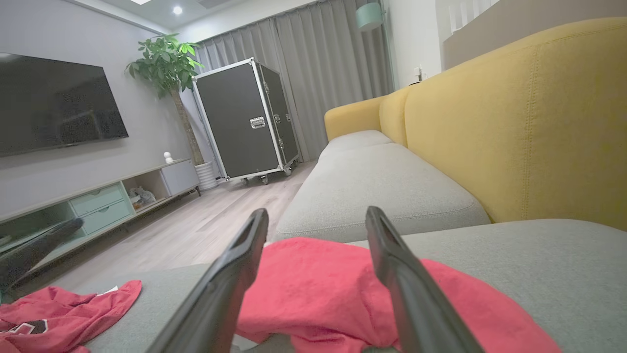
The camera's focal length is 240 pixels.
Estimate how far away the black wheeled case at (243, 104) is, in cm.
245.4
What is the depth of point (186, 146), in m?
3.393
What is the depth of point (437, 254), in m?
0.356
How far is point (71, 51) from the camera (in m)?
2.080
